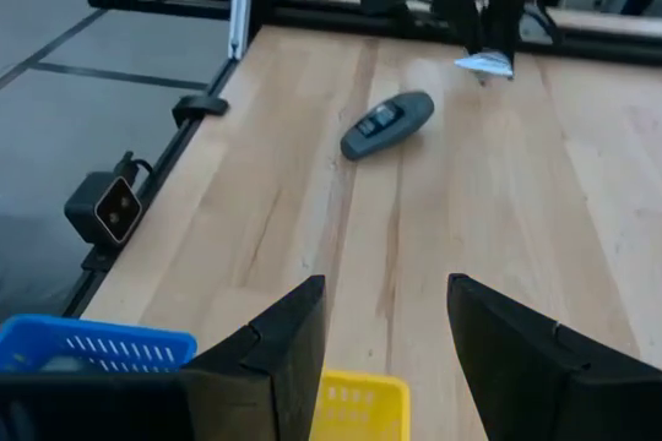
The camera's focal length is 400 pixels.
> From the tips of the fingers, how far forward along the approach axis is the yellow basket at [363, 403]?
1: 8.3 cm
2: 16.7 cm
3: 4.1 cm
1
> Is the blue basket at [36, 337] leftward or rightward of the gripper?
1: right
2: left
2
> What lateral correction lines the TCP up with the yellow basket at [363, 403]?
left 0.2 cm
> Teleop check: in the wrist view, should I jog up or down to line up with the yellow basket at [363, 403], and how far?
1: up 12.2 cm
2: down 12.2 cm
2
